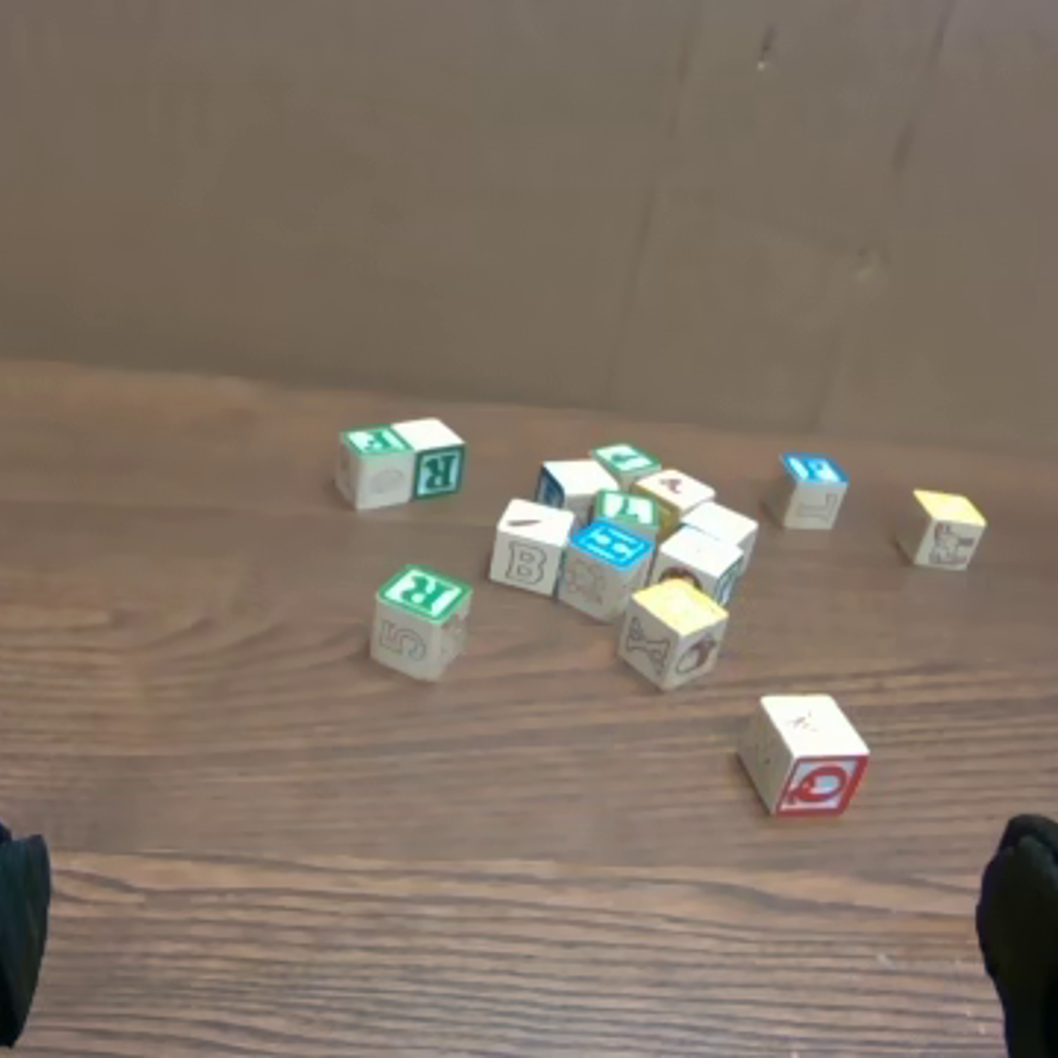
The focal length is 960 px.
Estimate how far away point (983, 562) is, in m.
0.522
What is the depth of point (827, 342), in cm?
62.5
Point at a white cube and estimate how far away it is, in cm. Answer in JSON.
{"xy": [938, 527], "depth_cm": 49.8}
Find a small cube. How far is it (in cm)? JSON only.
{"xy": [671, 633], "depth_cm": 38.0}
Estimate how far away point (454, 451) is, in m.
0.494
